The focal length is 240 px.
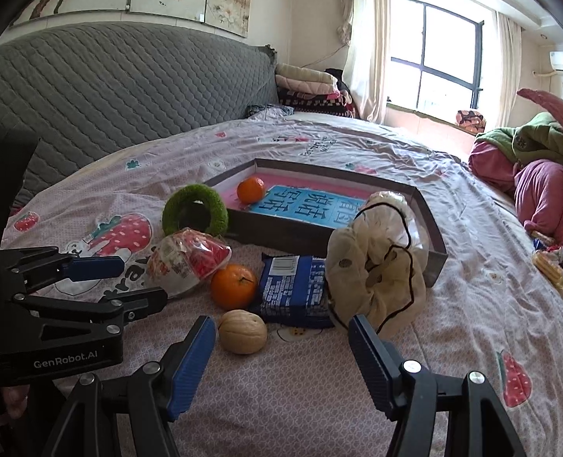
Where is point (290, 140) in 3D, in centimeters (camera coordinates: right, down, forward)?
(2.6, -27.1, 69.9)

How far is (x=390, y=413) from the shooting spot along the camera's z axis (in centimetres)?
5.4

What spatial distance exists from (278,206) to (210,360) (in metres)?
0.23

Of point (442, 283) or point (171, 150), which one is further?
point (171, 150)

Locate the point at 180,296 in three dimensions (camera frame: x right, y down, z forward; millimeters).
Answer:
(-86, 56, 184)

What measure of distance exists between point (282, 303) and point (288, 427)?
0.280ft

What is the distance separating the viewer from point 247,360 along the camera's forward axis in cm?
13.8

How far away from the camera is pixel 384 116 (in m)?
2.48

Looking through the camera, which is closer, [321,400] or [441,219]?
[321,400]

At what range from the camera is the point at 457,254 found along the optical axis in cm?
25.0

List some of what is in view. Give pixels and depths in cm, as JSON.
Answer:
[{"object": "walnut", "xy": [243, 331], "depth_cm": 14.0}, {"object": "packet", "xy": [298, 292], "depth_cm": 16.8}, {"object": "grey quilted headboard", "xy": [110, 100], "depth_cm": 57.0}]

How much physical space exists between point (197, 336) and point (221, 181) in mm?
301

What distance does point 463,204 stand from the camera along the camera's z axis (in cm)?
41.5

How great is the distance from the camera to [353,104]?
7.497ft

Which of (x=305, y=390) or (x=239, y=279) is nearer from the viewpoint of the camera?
(x=305, y=390)

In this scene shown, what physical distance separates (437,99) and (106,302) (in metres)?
3.90

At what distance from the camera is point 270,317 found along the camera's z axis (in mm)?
168

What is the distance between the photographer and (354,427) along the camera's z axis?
3.82 inches
